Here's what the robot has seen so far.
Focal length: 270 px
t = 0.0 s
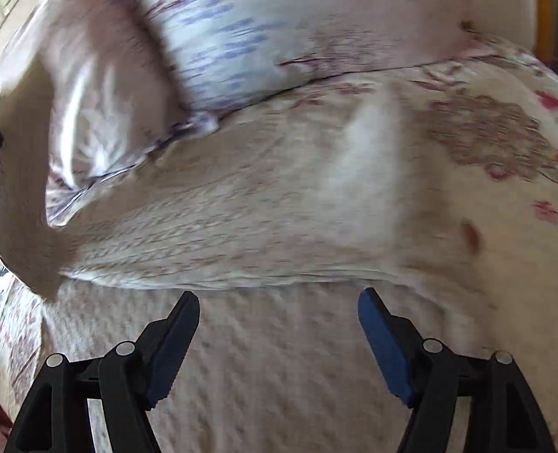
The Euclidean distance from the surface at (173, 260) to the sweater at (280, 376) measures 4.8 in.
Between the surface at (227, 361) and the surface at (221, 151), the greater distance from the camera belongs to the surface at (221, 151).
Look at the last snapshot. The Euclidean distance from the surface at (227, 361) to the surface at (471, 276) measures 6.1 in.
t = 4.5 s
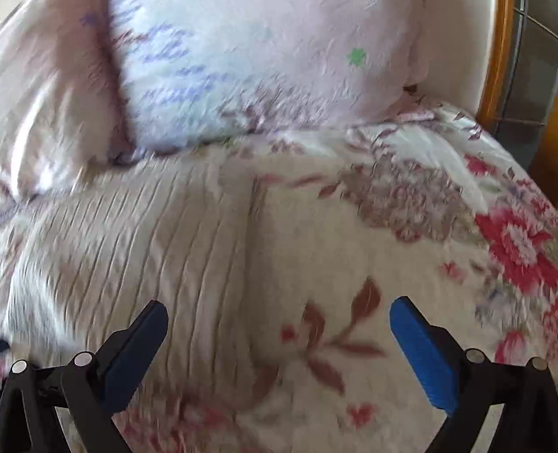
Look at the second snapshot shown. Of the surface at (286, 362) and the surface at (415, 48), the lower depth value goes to the surface at (286, 362).
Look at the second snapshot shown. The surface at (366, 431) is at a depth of 4.4 in.
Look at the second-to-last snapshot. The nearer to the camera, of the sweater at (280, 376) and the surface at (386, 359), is the surface at (386, 359).
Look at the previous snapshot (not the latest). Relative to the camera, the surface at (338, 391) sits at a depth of 4.7 in.
